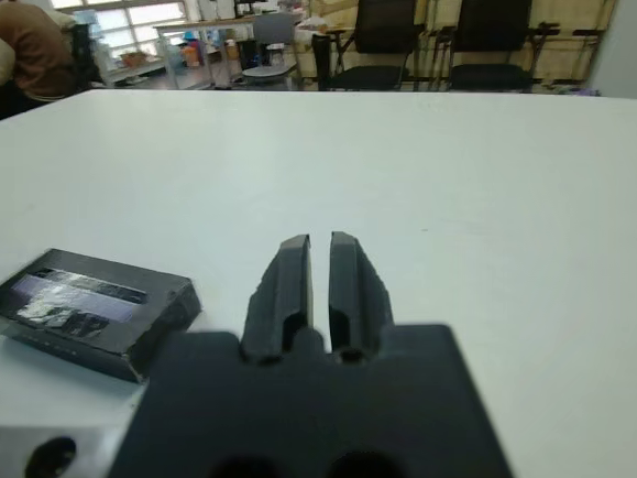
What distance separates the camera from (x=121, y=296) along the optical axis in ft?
0.614

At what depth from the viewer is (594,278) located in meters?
0.202

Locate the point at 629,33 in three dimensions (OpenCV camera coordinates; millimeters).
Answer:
(1785, -1179, 1833)

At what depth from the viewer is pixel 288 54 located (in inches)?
109.48

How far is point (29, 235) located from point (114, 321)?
20.2 centimetres

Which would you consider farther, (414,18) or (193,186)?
(414,18)

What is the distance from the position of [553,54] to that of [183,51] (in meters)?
3.734

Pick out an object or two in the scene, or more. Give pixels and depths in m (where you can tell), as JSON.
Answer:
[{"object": "box", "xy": [89, 303], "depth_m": 0.184}, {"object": "person", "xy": [22, 43]}]

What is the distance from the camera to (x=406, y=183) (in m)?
0.323

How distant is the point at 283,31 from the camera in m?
2.545

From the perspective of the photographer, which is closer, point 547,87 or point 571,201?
point 571,201

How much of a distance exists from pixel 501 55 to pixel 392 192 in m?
2.456

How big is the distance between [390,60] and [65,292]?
8.685ft

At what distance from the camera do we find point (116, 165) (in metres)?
0.418

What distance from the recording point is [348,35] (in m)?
2.424

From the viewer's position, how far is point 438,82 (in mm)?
2328

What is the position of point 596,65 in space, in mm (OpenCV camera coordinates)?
(1769, -1102, 2071)

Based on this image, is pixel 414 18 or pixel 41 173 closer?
pixel 41 173
